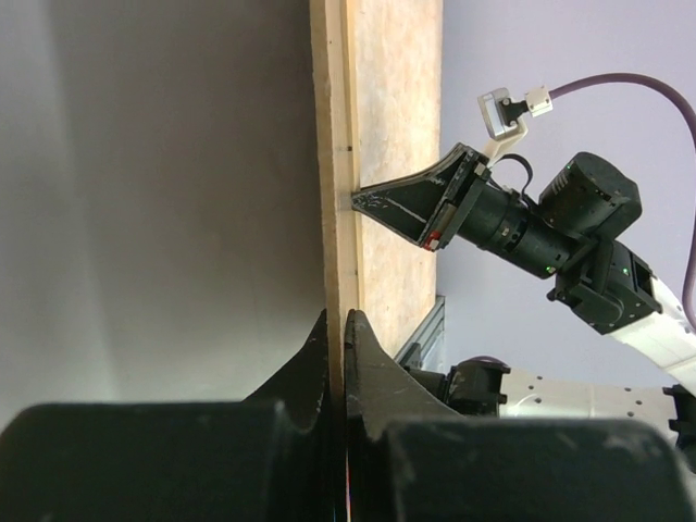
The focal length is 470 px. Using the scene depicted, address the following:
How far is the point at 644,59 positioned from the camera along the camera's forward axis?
72.9 cm

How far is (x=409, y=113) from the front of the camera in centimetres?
64.5

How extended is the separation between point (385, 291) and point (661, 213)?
0.503 metres

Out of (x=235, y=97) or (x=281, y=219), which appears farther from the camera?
(x=281, y=219)

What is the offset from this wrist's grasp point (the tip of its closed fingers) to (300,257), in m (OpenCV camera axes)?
(-0.039, -0.023, 0.246)

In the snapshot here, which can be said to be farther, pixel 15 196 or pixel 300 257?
pixel 300 257

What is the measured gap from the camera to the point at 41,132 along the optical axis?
18.9cm

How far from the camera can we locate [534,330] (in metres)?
0.908

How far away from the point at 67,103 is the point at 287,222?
0.191m

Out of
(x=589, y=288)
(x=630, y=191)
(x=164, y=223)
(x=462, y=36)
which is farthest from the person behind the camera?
(x=462, y=36)

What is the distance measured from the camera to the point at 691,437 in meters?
0.513

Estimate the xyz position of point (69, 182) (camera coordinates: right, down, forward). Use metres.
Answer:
(-0.121, -0.034, 0.202)

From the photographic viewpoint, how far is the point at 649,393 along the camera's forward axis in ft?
1.828

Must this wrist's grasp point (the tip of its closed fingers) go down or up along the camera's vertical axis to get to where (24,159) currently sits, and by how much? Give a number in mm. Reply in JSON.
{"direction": "up", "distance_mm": 60}

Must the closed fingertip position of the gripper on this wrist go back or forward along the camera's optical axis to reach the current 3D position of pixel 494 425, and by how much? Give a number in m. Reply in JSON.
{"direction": "back", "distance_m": 0.116}

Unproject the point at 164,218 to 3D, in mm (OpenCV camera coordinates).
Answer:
(-100, -23, 254)

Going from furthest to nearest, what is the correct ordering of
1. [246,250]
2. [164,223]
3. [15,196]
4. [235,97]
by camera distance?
1. [246,250]
2. [235,97]
3. [164,223]
4. [15,196]

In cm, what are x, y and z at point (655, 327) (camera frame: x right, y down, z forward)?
(29.2, 6.4, 44.5)

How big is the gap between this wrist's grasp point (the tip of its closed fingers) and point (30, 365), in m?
0.140

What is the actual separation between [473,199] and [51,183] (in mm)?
322

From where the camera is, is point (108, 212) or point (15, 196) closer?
point (15, 196)

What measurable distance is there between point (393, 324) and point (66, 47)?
53.0 centimetres

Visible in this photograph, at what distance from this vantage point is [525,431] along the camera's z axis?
3.3 cm

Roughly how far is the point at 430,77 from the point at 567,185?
0.413 m

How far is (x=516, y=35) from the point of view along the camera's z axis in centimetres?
79.3

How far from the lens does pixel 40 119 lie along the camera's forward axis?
188 millimetres

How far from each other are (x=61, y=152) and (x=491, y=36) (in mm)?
791
